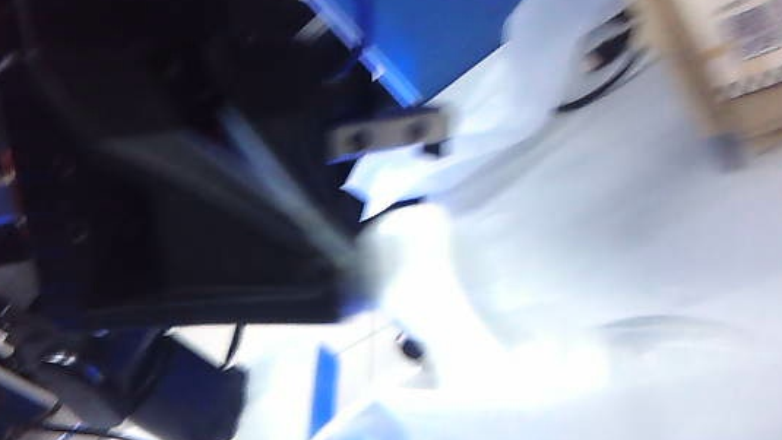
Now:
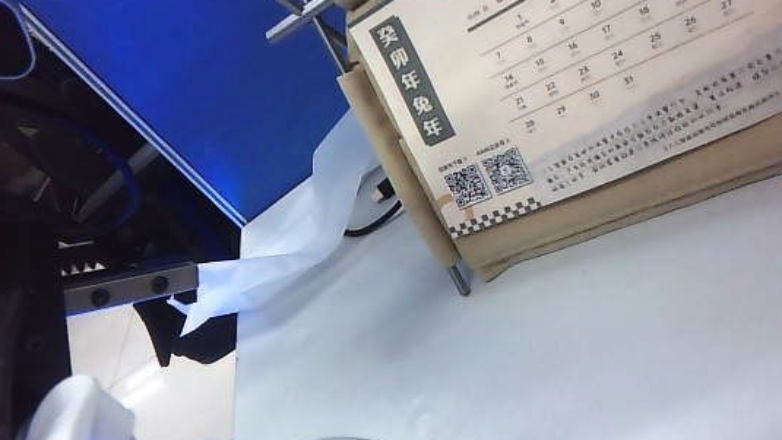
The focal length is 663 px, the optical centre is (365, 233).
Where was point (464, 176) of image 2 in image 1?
[748, 18]
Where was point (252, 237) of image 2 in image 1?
hidden
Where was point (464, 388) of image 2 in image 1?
[736, 276]
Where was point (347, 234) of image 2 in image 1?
[552, 109]
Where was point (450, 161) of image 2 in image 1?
[731, 0]
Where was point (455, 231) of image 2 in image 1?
[721, 93]
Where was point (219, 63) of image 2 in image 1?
out of view
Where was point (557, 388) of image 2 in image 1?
out of view
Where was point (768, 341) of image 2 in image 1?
out of view
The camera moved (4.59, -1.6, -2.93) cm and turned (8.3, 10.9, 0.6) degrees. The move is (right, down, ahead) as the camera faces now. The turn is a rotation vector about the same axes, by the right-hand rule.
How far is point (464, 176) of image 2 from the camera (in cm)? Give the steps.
Same point in image 1: (748, 18)
Lens distortion: small
Without the rotation = (748, 18) rotated by (-8.3, -10.9, -0.6) degrees = (584, 130)
Disparity in x = 584 - 464 = 120 px
Pixels from centre = 584 - 365 = 219 px
Depth = (focal length · move right - pixels from centre · move ahead) / disparity = (663 · 4.59 - 219 · (-2.93)) / 120 = (3043.17 - (-641.67)) / 120 = 3684.84 / 120 = 30.7 cm
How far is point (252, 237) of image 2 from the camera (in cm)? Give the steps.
Same point in image 1: hidden, so can't triangulate
Depth by eye ≈ 54.8 cm
